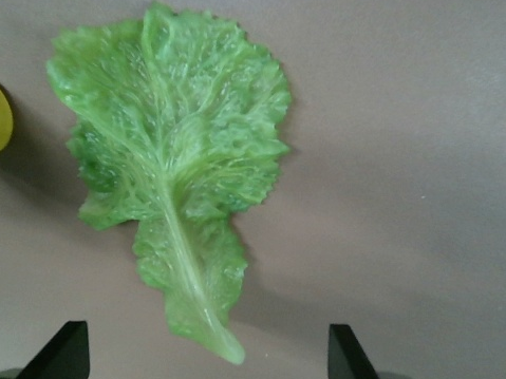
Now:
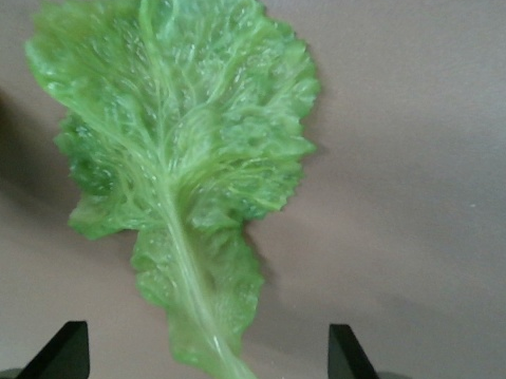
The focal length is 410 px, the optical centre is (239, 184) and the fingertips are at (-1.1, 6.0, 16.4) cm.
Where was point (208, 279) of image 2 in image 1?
[199, 262]
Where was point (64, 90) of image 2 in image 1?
[79, 101]
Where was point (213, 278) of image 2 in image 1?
[204, 261]
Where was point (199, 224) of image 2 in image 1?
[191, 214]
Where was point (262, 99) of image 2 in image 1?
[244, 109]
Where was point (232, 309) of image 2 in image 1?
[221, 288]
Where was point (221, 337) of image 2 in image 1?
[211, 309]
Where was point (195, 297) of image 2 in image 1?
[189, 276]
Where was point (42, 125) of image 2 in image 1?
[55, 131]
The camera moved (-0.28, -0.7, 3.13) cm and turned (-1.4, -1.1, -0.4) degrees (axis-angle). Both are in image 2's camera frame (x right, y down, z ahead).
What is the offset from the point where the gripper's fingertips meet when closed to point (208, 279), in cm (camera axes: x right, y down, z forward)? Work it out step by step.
Same point in image 1: (199, 262)
Lens distortion: small
Corrected for the turn = (199, 262) rotated by (1.4, 1.1, 0.4) degrees = (207, 251)
Disparity in y = 251 − 279 = -28 px
Pixels from centre = 251 − 184 = 67 px
Depth = (focal length × move down − pixels from centre × move ahead) ÷ disparity = (410 × (-0.7) − 67 × 3.13) ÷ (-28) = (-287 − 209.71) ÷ (-28) = -496.71 ÷ (-28) = 17.7 cm
Right of the camera = (x − centre x) × depth ÷ focal length = (208 − 239) × 17.7 ÷ 410 = -1.3 cm
Down from the camera = (y − centre y) × depth ÷ focal length = (279 − 184) × 17.7 ÷ 410 = 4.1 cm
Offset = (right, down, depth) − fingertips = (-1.3, 4.1, 17.7) − (-1.1, 6.0, 16.4) = (-0.2, -1.9, 1.3) cm
Between the fingers? no
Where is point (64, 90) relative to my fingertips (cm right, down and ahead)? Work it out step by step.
Same point in image 1: (79, 101)
Lens distortion: small
Corrected for the turn = (79, 101) rotated by (1.4, 1.1, 0.4) degrees = (88, 90)
Disparity in x = 88 − 64 = 24 px
Pixels from centre = 88 − 239 = -151 px
Depth = (focal length × move right − pixels from centre × move ahead) ÷ disparity = (410 × (-0.28) − (-151) × 3.13) ÷ 24 = (-114.8 − (-472.63)) ÷ 24 = 357.83 ÷ 24 = 14.9 cm
Right of the camera = (x − centre x) × depth ÷ focal length = (64 − 239) × 14.9 ÷ 410 = -6.4 cm
Down from the camera = (y − centre y) × depth ÷ focal length = (90 − 184) × 14.9 ÷ 410 = -3.4 cm
Offset = (right, down, depth) − fingertips = (-6.4, -3.4, 14.9) − (-1.1, 6.0, 16.4) = (-5.3, -9.4, -1.5) cm
Between the fingers? no
